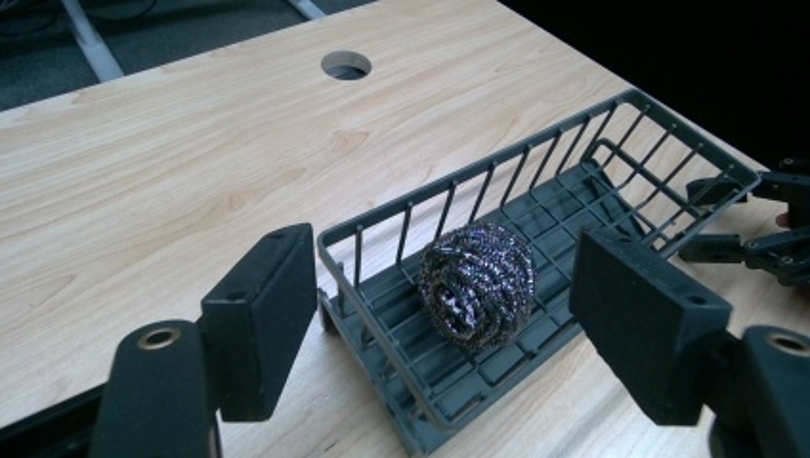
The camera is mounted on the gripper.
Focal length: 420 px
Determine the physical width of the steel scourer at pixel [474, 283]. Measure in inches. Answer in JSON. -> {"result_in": 2.1}
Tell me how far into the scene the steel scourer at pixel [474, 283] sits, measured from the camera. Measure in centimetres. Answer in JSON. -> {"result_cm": 17.5}
